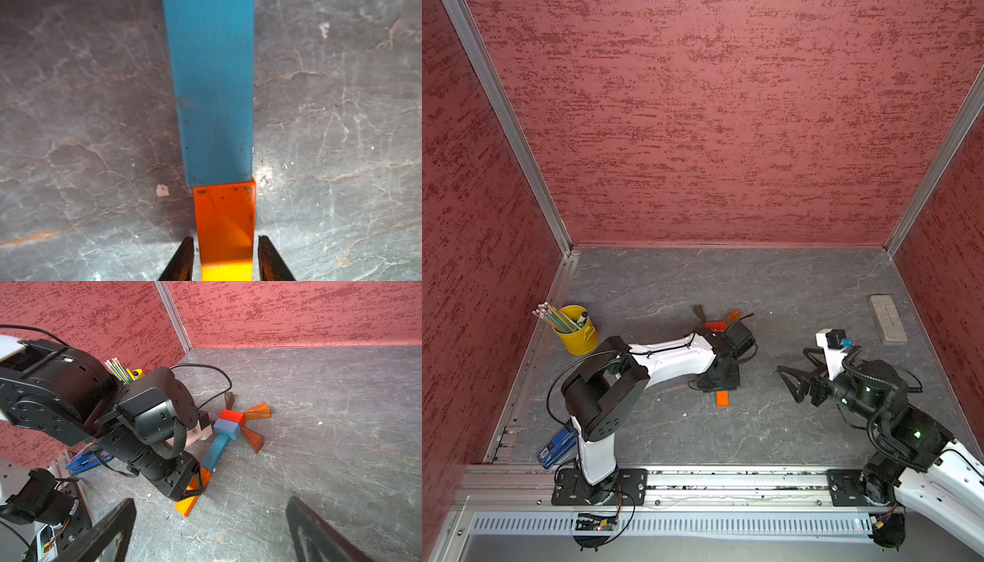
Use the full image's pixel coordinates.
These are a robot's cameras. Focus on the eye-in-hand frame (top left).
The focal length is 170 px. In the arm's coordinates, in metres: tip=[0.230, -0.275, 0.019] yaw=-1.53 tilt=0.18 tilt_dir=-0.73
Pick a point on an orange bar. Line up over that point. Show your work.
Orange bar: at (226, 229)
Where the gripper would land: (226, 244)
Gap right in the image ≈ -0.001 m
Gap up in the image ≈ 0.017 m
Image right, in the arm's axes = (cos(yaw), sin(yaw)) = (cos(-1.53), sin(-1.53)) = (0.041, -0.999)
Image up, in the arm's axes = (-sin(yaw), cos(yaw)) = (0.999, 0.041)
Move = gap right · image right + gap up · image up = -0.001 · (0.041, -0.999) + 0.017 · (0.999, 0.041) = (0.017, 0.002) m
New position = tip + move = (0.230, -0.275) + (0.017, 0.002) = (0.247, -0.273) m
Length of the move = √(0.017² + 0.002²) = 0.017 m
Lined up to begin with (within 0.02 m)? 0.017 < 0.02, so yes
